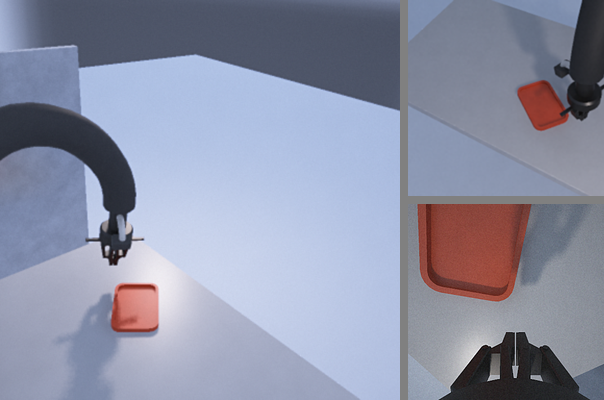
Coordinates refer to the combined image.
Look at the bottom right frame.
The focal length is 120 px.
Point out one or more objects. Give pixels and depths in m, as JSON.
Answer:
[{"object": "tray", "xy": [472, 248], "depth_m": 0.134}]

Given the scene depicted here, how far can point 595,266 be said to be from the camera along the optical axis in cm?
14.5

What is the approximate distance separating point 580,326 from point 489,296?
0.146m

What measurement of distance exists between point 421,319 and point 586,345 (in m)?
0.251

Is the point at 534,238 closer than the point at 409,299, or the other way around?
the point at 534,238

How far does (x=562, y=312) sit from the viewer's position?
0.166m

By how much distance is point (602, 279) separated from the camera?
15.0cm

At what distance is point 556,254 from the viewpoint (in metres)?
0.140

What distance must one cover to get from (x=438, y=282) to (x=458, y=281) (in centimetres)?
2.2

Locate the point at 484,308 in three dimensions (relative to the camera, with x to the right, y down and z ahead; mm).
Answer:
(-29, 9, 162)

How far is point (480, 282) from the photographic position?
14.7 centimetres

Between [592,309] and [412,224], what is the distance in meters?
0.245

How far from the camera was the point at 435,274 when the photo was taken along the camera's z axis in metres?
0.144

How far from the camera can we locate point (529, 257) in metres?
0.141

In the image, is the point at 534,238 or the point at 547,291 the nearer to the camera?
the point at 534,238

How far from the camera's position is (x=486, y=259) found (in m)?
0.138

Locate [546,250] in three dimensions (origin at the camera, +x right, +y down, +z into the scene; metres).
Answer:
(0.048, -0.062, 0.138)
